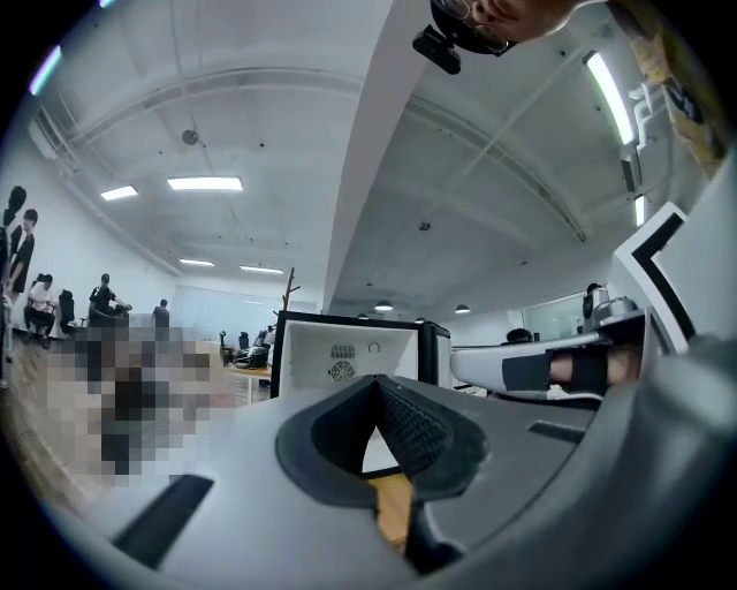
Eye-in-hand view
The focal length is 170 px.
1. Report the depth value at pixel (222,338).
3.64 m
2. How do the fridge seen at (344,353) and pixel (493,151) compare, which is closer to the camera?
The fridge seen at (344,353)
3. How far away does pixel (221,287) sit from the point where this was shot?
4.29 m
